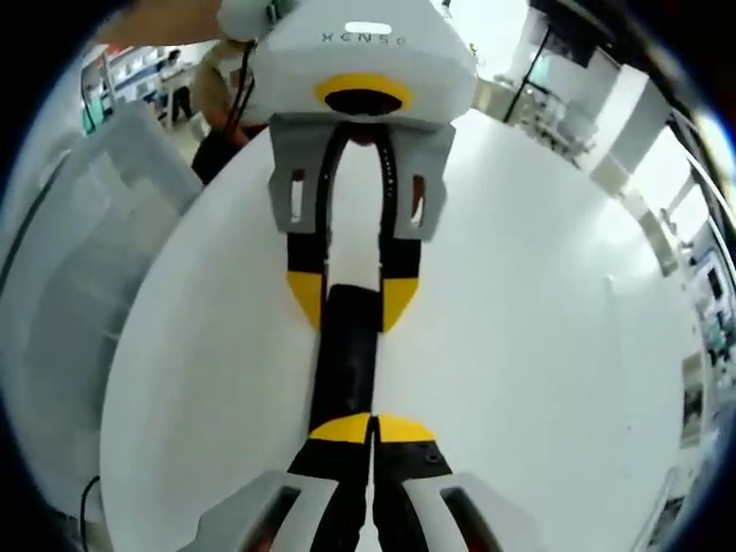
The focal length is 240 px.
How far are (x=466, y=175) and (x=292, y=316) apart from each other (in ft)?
0.913

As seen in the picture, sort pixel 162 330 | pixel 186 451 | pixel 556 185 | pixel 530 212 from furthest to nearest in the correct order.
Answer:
pixel 556 185 → pixel 530 212 → pixel 162 330 → pixel 186 451

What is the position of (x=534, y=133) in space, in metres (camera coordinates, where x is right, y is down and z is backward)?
(1.706, -1.671, -1.660)

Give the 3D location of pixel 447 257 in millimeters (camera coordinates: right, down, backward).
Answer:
(72, -35, -212)

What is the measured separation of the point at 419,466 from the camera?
0.201ft

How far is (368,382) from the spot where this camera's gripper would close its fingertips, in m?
0.023

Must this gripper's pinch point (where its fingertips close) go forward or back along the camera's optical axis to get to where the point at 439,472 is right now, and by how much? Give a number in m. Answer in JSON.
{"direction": "back", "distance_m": 0.070}

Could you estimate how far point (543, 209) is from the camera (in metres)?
0.280

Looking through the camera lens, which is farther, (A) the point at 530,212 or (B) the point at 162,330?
(A) the point at 530,212

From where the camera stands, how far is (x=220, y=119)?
559 millimetres

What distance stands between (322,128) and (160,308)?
19.8cm

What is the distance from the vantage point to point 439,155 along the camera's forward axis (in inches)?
3.93

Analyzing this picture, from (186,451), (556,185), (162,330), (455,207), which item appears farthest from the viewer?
(556,185)

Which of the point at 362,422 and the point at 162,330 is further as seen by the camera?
the point at 162,330

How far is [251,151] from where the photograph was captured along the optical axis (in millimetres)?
261

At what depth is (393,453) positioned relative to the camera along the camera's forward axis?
6.9 cm

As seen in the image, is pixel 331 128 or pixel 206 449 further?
pixel 206 449

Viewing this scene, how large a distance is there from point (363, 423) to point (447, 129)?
0.451ft

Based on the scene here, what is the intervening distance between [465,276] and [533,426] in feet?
0.491

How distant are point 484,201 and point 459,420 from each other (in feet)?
0.801

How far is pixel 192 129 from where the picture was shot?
0.704m

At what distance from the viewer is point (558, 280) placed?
22.3cm

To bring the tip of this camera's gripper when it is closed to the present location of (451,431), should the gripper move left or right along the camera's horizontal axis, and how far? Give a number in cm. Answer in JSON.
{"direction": "right", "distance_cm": 4.7}

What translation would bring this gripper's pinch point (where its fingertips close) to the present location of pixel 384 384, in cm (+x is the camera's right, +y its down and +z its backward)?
(-0.1, 0.6, -3.1)

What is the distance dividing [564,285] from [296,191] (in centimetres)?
32.1

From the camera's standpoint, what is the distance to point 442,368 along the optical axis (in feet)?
0.550

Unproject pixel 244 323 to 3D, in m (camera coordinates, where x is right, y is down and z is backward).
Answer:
(-0.093, 0.021, -0.165)
